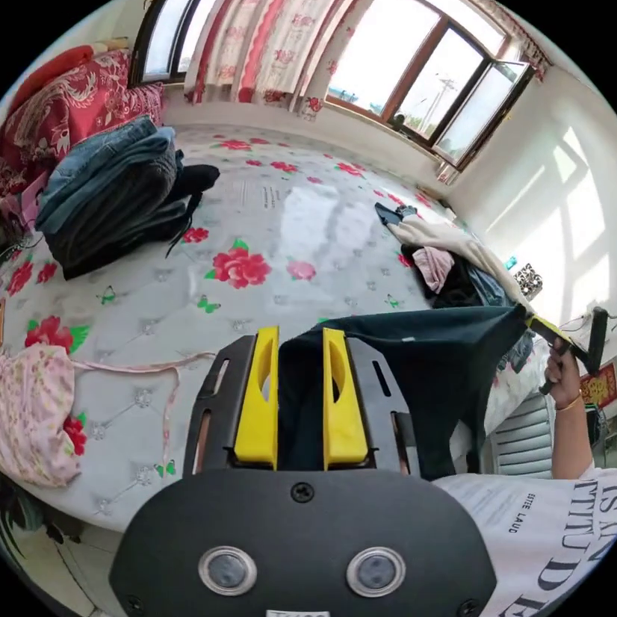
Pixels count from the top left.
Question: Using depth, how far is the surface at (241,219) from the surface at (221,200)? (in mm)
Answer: 147 millimeters.

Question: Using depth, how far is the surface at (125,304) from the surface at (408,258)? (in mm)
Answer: 997 millimeters.

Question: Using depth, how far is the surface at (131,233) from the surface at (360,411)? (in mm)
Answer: 656 millimeters.

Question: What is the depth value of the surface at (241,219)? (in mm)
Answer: 647 millimeters.

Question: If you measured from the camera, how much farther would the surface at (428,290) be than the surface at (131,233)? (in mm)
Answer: 314 millimeters.

